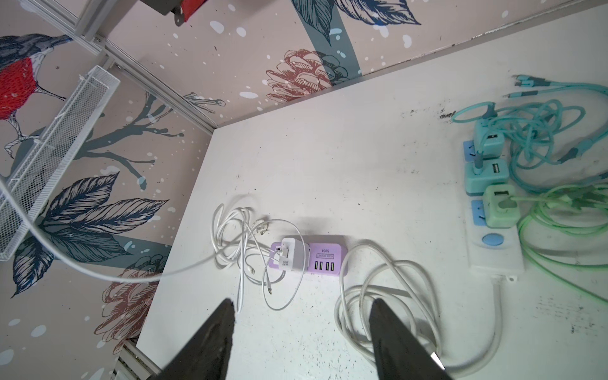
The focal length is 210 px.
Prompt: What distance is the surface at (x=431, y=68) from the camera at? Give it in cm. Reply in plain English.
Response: Relative to the camera, the surface at (x=431, y=68) sits at a depth of 44 cm.

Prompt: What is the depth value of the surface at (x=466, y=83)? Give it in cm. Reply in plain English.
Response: The depth of the surface at (x=466, y=83) is 39 cm.

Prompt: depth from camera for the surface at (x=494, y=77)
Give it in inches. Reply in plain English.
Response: In this image, the depth of the surface at (x=494, y=77) is roughly 14 in.

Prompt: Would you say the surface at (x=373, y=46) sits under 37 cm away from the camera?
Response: No

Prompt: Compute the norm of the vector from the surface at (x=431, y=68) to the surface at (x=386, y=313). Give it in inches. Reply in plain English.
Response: The distance of the surface at (x=431, y=68) from the surface at (x=386, y=313) is about 20 in.

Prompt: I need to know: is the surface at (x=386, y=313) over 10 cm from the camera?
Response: No

